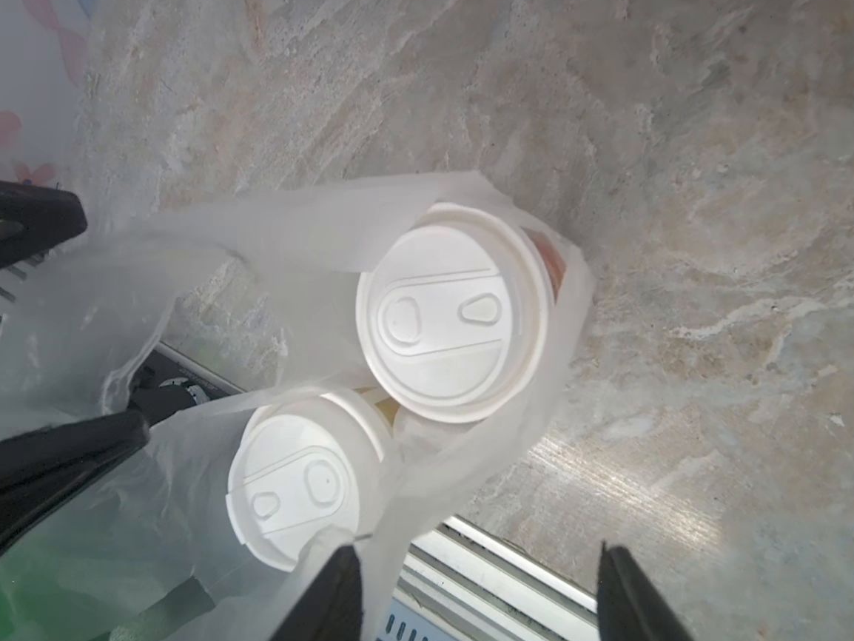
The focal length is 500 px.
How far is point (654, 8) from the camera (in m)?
0.34
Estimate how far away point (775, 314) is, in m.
0.33
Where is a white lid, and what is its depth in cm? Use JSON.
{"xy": [454, 298], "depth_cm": 20.1}
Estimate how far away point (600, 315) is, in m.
0.36
